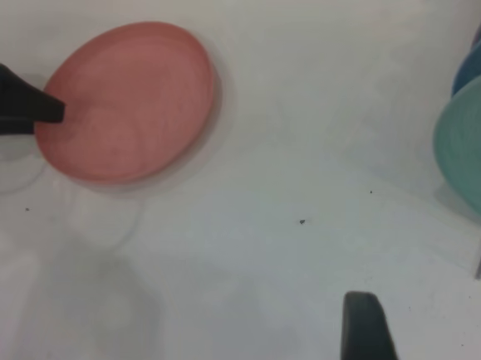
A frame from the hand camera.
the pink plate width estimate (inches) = 8.0
